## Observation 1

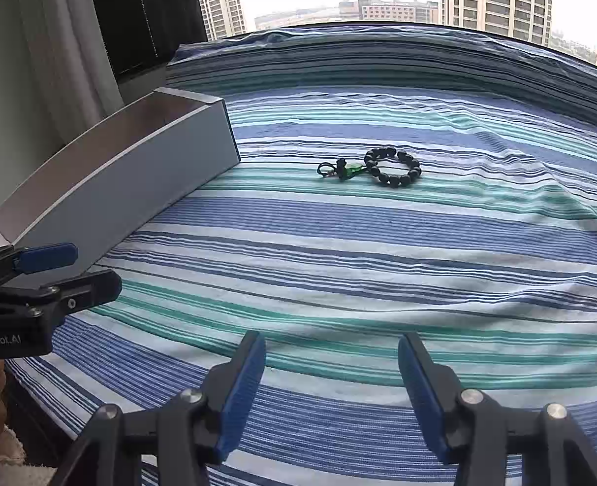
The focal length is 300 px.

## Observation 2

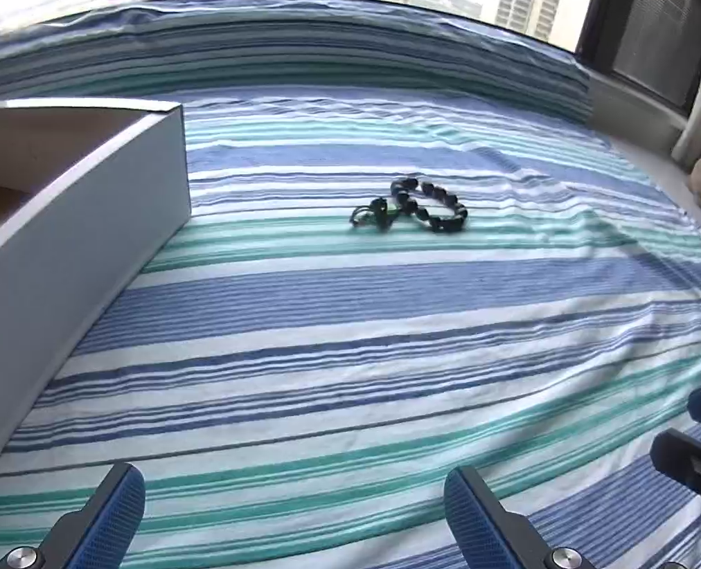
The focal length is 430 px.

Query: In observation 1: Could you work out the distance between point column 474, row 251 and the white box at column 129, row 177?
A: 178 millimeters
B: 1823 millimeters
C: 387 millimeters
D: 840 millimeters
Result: C
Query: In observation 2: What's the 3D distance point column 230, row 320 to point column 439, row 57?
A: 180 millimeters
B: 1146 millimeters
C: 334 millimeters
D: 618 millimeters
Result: D
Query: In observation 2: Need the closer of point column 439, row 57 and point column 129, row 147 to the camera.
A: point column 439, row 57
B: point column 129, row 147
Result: B
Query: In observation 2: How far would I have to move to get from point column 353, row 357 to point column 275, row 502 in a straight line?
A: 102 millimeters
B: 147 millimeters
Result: A
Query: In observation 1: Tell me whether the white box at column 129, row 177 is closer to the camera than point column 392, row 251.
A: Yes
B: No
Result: B
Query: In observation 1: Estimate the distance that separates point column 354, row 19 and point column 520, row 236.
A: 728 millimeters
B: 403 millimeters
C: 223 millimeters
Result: A
